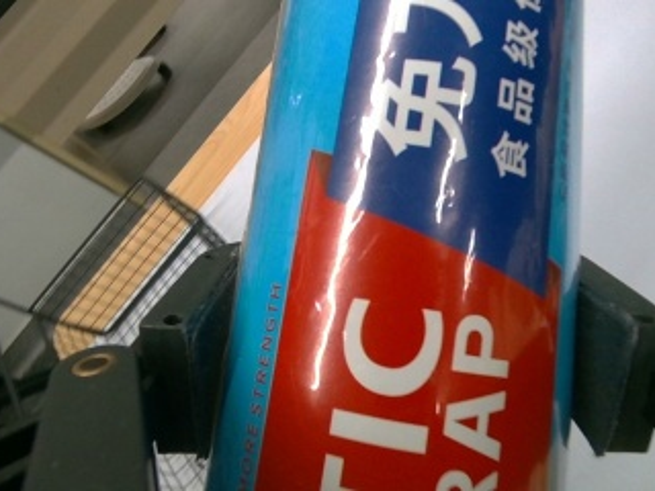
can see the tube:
yes
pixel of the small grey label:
not visible
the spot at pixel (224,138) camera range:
19.4 inches
